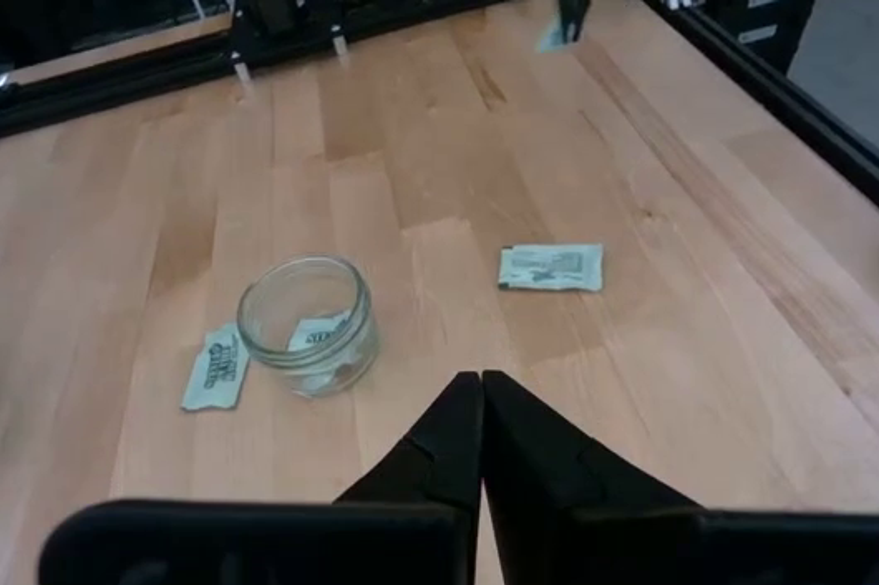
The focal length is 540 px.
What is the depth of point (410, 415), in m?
0.287
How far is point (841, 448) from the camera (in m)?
0.239
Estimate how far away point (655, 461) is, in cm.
24.9
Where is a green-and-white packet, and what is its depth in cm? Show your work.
Location: (538, 265)
Edge pixels: (500, 267), (601, 267)
Apparent size = 601 − 500 = 101 px
Real size ≈ 6.1 cm
Depth = focal length × real size / apparent size = 540 × 6.1 / 101 = 32.6 cm
